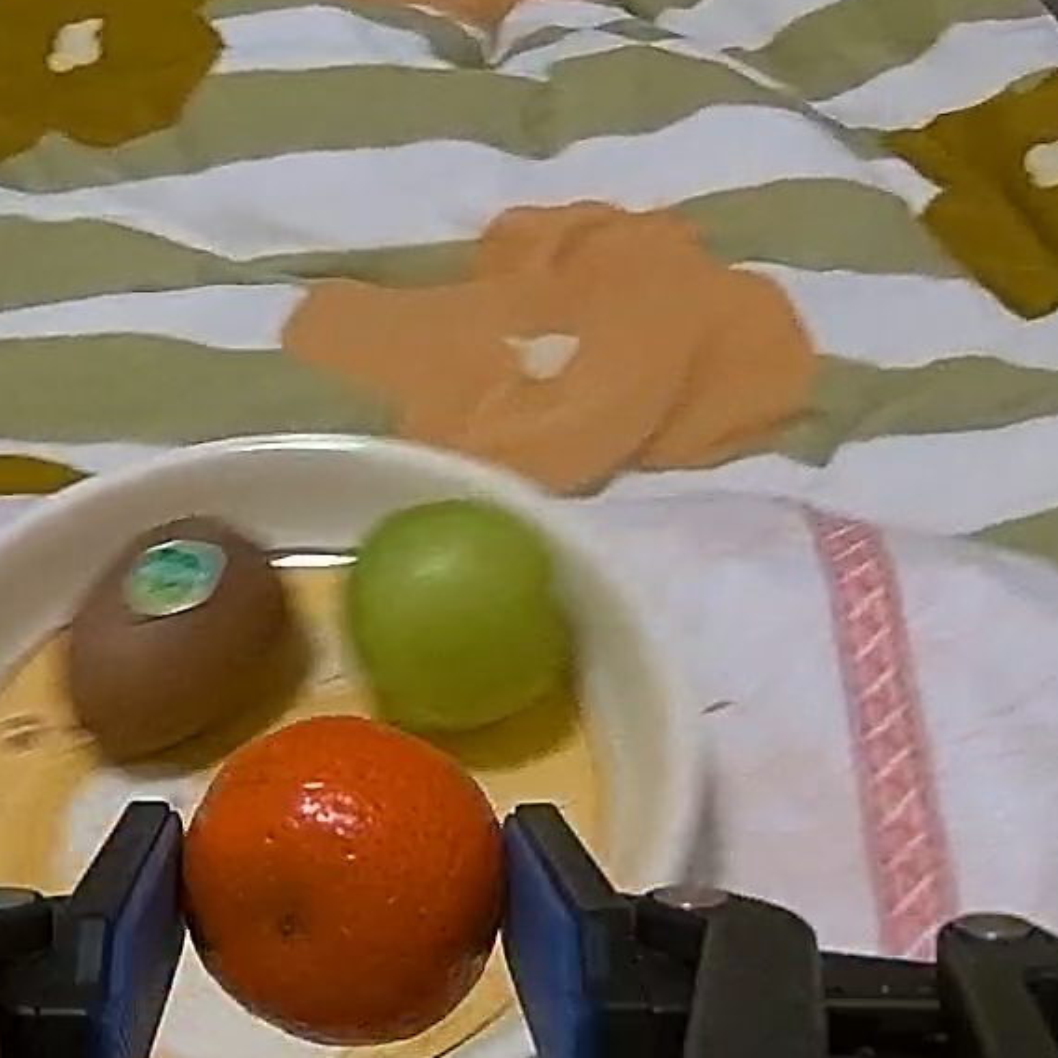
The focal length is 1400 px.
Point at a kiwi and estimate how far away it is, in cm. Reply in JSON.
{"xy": [181, 634], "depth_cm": 32.4}
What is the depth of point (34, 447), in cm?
73.0
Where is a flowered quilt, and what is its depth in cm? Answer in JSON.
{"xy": [688, 164], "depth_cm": 79.7}
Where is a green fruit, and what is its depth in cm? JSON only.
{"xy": [451, 600], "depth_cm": 31.1}
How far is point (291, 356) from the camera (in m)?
0.744
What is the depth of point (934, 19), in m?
0.900
